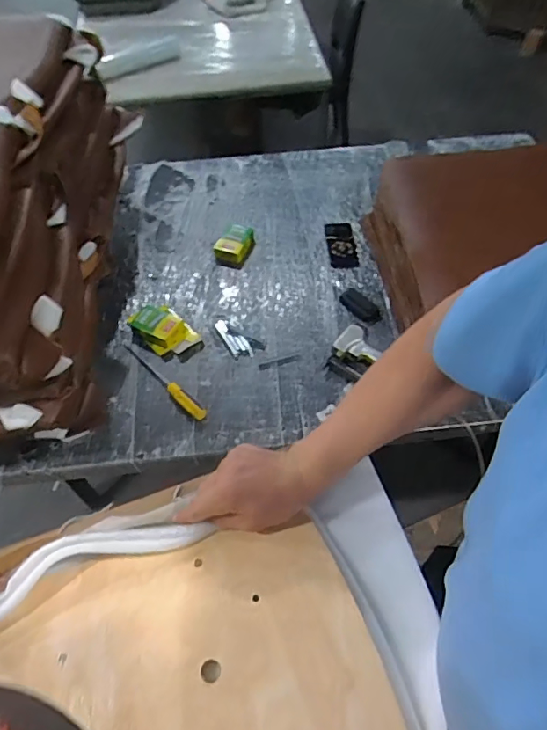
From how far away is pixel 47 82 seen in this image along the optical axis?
3.713ft

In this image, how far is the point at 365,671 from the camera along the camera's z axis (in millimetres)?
463

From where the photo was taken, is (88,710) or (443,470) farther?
(443,470)

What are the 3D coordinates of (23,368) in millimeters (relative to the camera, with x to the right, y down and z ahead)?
(-401, 5, 801)

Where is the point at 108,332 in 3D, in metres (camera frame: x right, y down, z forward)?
(-0.403, -0.079, 1.223)

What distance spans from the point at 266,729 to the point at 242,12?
2.80 meters

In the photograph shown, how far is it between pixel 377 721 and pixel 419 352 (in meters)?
0.33

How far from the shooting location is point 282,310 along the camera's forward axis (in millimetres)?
1256

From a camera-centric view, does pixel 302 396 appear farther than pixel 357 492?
Yes

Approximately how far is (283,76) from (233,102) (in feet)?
0.81

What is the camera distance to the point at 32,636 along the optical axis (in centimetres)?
49.3

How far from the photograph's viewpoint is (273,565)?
0.53m

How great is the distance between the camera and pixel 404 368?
473mm

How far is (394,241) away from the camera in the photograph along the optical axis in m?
1.25

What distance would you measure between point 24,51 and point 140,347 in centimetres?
68.6

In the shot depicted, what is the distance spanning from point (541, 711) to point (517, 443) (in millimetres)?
140

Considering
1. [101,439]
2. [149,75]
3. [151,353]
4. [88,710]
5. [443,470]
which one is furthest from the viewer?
[149,75]

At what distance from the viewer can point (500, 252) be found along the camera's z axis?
50.26 inches

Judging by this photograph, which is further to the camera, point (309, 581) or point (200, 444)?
point (200, 444)

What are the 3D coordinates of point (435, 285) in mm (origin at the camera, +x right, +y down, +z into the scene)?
(386, -189, 1189)

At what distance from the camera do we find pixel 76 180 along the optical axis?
109.7 centimetres

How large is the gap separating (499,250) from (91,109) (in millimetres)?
1043

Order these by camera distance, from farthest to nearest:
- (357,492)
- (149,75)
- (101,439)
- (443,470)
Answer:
1. (149,75)
2. (443,470)
3. (101,439)
4. (357,492)
